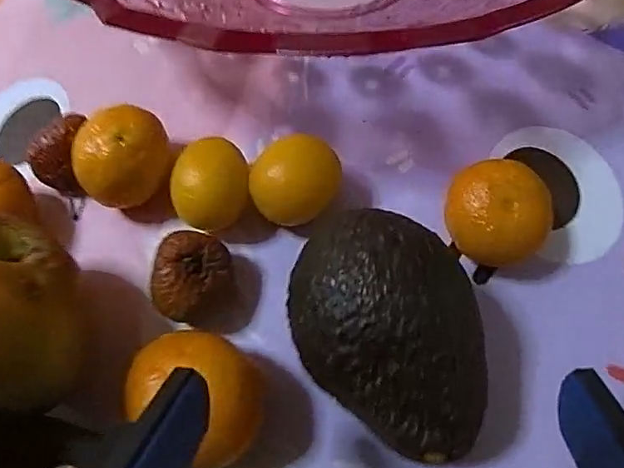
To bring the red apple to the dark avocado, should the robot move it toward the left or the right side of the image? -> Right.
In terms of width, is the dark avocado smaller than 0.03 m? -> No.
